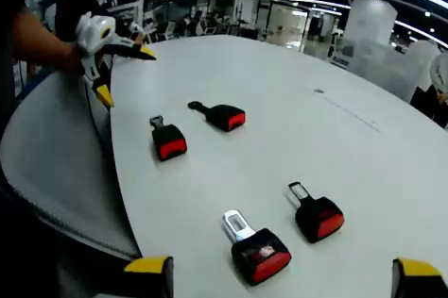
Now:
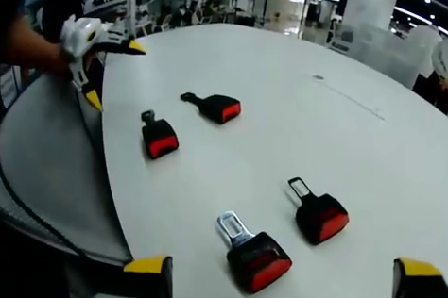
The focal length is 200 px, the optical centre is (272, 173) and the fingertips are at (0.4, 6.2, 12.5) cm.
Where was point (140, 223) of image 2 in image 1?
[148, 221]
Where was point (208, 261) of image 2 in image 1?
[212, 256]
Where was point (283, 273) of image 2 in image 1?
[283, 266]
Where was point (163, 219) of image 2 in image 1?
[170, 217]
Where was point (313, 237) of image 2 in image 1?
[311, 235]
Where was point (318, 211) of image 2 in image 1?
[316, 212]
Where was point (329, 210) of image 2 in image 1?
[326, 211]
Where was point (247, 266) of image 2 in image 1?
[249, 260]
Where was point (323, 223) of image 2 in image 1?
[321, 222]
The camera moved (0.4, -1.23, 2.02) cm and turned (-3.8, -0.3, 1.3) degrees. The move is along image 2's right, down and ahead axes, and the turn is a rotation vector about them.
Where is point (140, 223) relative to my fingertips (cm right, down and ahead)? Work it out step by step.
In image 1: (148, 221)
Lens distortion: too large to triangulate
Depth by eye ≈ 19.3 cm
Right of the camera ≈ -15.6 cm
Down from the camera ≈ 6.0 cm
Offset = (right, down, depth) − fingertips = (-15.6, 6.0, 19.3) − (0.4, 6.2, 12.5) = (-16.0, -0.2, 6.8) cm
Is that point where the fingertips would close? no
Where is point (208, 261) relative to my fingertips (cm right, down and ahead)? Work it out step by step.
In image 1: (212, 256)
Lens distortion: too large to triangulate
Depth by eye ≈ 18.2 cm
Right of the camera ≈ -6.6 cm
Down from the camera ≈ 9.0 cm
Offset = (right, down, depth) − fingertips = (-6.6, 9.0, 18.2) − (0.4, 6.2, 12.5) = (-7.0, 2.8, 5.7) cm
Is that point where the fingertips would close? no
